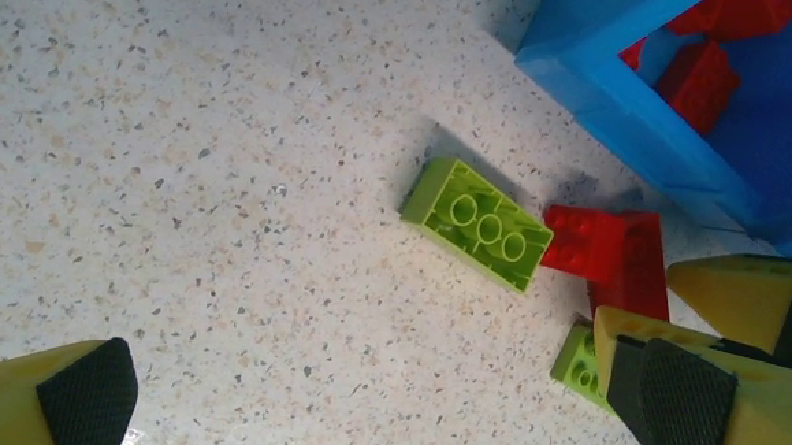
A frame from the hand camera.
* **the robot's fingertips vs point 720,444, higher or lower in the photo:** Higher
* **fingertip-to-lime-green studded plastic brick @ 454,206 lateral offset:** Right: 2.8 cm
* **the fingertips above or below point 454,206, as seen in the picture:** Below
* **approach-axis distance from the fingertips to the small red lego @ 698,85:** 21.0 cm
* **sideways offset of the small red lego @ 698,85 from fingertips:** Right: 16.6 cm
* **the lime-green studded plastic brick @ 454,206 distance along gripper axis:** 13.0 cm
